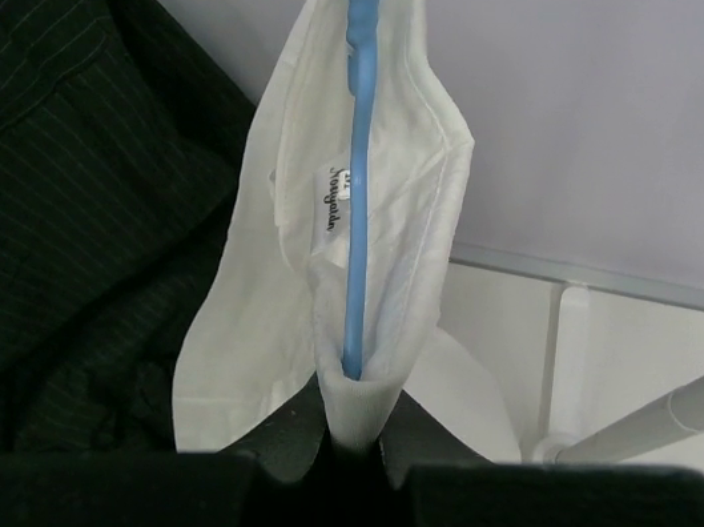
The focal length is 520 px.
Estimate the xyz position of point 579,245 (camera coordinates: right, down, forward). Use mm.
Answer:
(243, -19, 549)

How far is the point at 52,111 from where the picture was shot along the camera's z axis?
12.81 inches

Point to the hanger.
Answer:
(357, 159)

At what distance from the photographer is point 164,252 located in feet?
1.583

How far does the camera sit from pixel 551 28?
1.133ft

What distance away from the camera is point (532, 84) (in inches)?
15.28

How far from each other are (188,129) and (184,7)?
3.66 inches

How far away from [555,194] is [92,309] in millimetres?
442

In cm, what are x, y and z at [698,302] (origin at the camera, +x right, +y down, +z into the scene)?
(37.5, 4.2, 54.8)

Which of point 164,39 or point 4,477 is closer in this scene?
point 4,477

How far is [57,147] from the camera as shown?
13.37 inches

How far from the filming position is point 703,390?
226 millimetres

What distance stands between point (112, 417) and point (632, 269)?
55.4 cm

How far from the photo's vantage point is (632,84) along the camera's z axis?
0.364 m

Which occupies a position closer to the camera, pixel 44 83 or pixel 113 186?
pixel 44 83

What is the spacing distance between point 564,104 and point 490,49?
0.245ft

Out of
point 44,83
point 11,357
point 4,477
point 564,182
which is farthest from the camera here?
point 564,182

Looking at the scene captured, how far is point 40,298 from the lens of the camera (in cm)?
40.6
